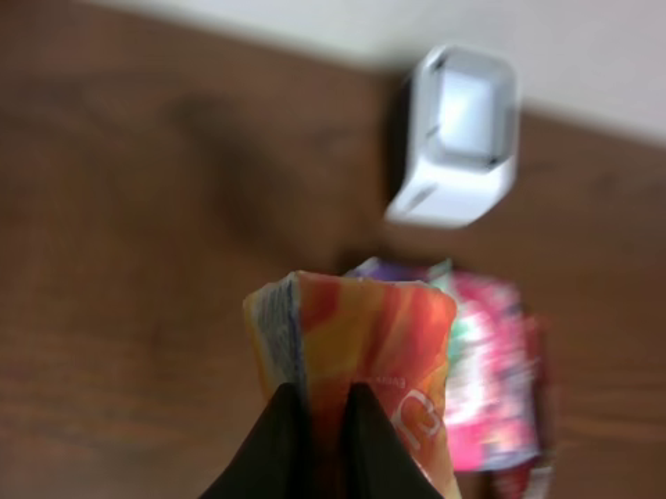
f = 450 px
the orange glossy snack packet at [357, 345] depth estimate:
9 centimeters
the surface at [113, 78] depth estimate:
34 centimeters
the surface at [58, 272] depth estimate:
28 centimeters
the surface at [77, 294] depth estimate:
28 centimeters
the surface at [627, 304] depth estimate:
45 centimeters
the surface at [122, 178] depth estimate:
32 centimeters
